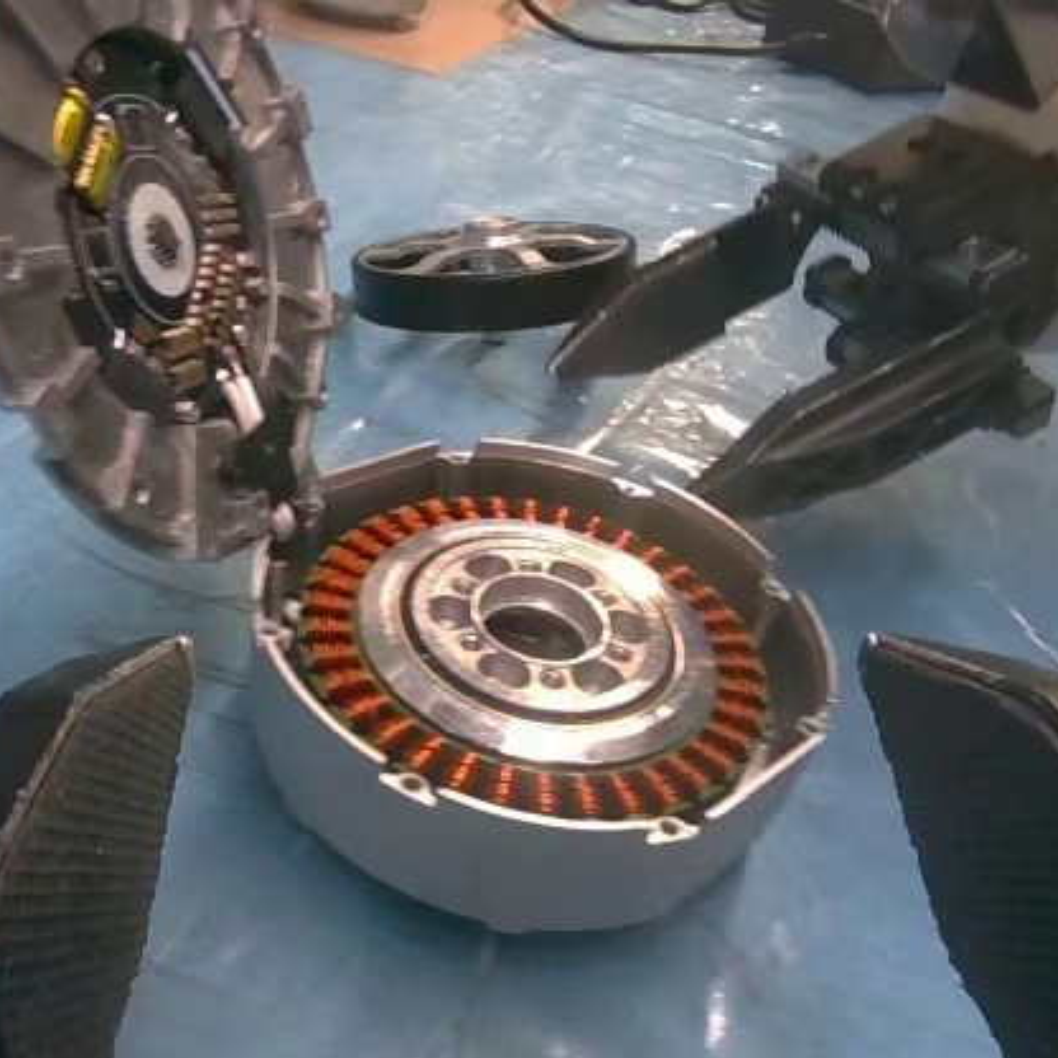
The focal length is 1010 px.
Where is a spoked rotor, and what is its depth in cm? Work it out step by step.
Position in the image: (497, 268)
Endpoints: (352, 274), (626, 274)
Size in the image = 626 − 352 = 274 px
Physical size ≈ 7.6 cm
Distance = focal length × physical size / size in the image = 1010 × 7.6 / 274 = 28.0 cm
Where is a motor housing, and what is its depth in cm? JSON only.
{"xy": [537, 690], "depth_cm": 14.5}
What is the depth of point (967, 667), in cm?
8.6
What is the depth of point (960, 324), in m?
0.21
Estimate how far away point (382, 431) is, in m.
0.26
